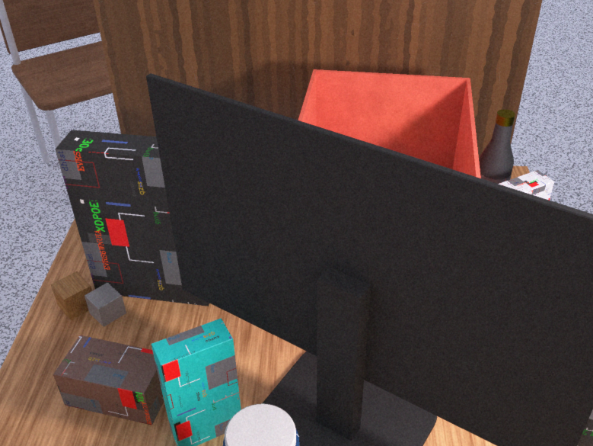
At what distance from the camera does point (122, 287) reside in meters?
1.113

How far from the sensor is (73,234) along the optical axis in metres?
1.259

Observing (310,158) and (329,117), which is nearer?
(310,158)

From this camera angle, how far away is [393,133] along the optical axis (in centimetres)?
135.2

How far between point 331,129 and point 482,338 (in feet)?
2.480

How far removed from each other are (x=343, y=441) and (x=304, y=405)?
0.077m

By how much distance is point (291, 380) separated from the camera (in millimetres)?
973

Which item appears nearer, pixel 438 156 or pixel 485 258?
pixel 485 258

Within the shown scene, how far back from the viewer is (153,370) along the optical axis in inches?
36.01

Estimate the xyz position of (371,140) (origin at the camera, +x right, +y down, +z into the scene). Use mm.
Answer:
(154, -170, 1370)

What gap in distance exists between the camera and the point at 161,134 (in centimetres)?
80.8

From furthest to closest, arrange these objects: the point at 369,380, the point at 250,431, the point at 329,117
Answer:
the point at 329,117 → the point at 369,380 → the point at 250,431

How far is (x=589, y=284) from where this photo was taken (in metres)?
0.582

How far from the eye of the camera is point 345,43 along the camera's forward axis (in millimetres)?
1445

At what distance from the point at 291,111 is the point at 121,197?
65.9 cm

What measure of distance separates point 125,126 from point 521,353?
3.893 ft

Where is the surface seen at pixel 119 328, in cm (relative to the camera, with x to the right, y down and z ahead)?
(-28.6, 16.9, 107.1)

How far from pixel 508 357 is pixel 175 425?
1.410 ft

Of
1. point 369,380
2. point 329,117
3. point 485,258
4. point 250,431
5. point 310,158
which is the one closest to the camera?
point 485,258

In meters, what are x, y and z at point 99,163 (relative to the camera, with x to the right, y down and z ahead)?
(-0.284, -0.086, 0.956)

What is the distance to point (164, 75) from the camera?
1.514 metres

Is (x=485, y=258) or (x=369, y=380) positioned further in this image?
(x=369, y=380)

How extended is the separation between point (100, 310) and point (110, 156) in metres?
0.260
